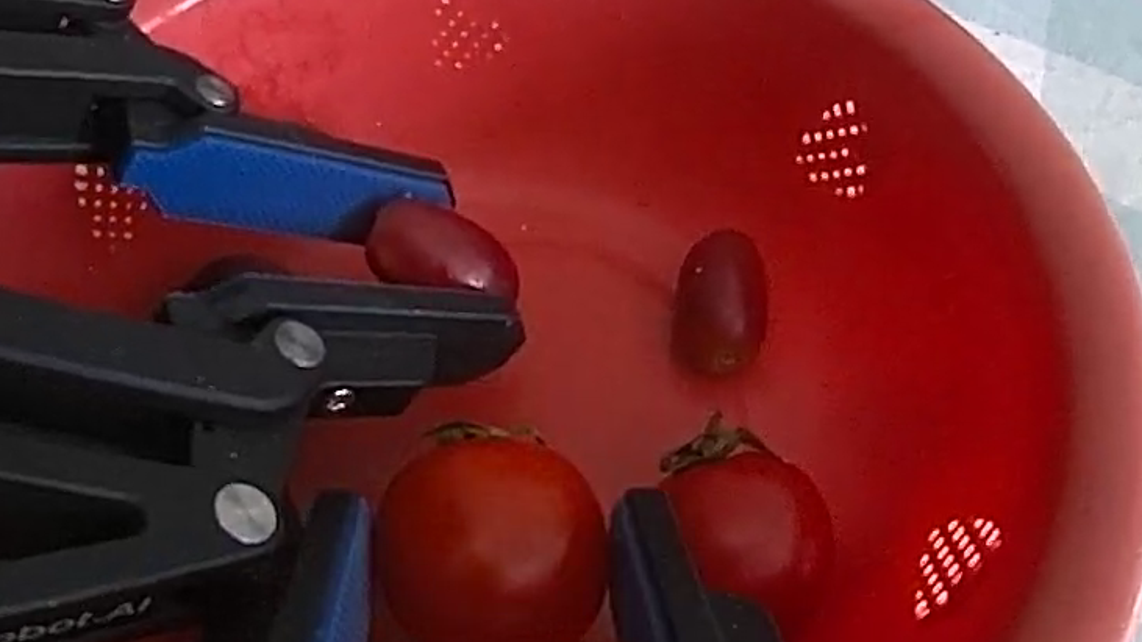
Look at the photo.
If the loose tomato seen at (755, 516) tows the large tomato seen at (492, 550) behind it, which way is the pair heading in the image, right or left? Right.
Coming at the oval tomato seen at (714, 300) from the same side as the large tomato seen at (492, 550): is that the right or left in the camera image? Left.
